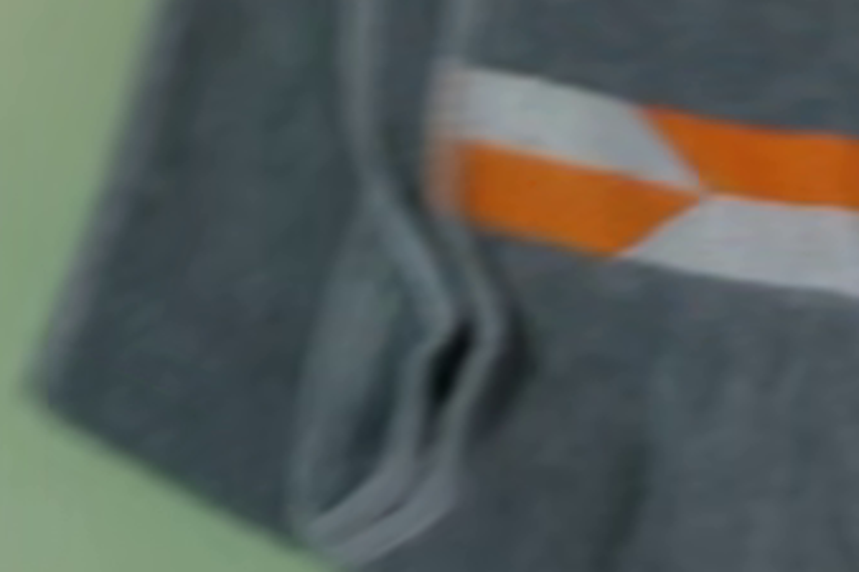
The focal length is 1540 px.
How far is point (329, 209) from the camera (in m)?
0.30
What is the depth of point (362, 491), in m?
0.29
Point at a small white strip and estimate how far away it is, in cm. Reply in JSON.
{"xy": [845, 252], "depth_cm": 30.3}
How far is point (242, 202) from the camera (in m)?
0.30
